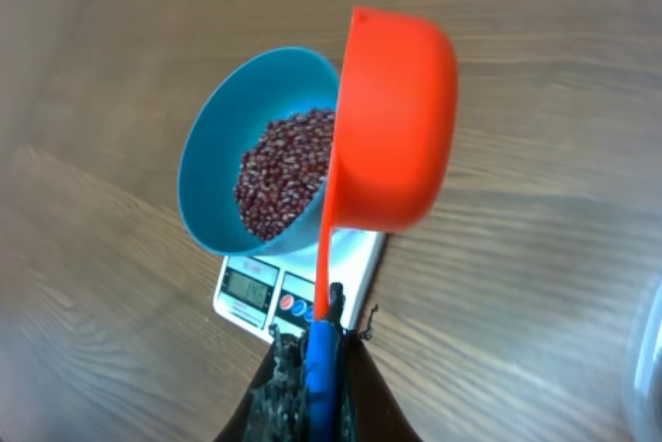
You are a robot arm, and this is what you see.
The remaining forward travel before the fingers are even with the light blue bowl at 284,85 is 327 mm.
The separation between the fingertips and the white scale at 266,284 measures 319 mm.
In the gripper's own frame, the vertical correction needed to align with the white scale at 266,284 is 172 mm down.
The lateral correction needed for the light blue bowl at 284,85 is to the left.
